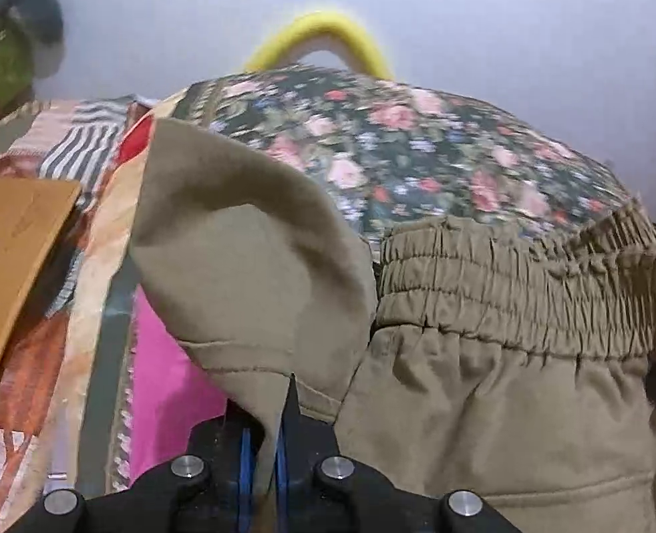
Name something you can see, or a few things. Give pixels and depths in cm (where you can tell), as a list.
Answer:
- gathered elastic waistband (543,288)
- floral bedspread (429,134): 51.5 cm

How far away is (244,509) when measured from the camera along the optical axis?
64mm

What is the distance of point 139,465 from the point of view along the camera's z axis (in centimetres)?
22.6

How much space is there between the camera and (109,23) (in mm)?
1003

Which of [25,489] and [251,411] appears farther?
[25,489]

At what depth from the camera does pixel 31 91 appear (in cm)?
108.3

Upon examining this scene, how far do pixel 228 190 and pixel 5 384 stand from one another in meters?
0.359

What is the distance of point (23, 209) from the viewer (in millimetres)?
404

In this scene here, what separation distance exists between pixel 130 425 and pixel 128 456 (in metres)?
0.022

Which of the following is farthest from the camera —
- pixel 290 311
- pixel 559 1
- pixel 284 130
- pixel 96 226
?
pixel 559 1

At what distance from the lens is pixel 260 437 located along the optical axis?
86 mm

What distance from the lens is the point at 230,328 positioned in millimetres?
90

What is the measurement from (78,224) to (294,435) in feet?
1.620

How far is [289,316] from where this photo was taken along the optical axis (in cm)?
10.4

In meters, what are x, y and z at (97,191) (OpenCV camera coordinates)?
(-0.317, -0.109, 0.501)

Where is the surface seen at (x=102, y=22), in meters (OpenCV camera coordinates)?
(-0.680, -0.800, 0.993)

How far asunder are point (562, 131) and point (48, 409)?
1.737 meters

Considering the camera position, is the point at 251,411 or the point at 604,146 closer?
the point at 251,411
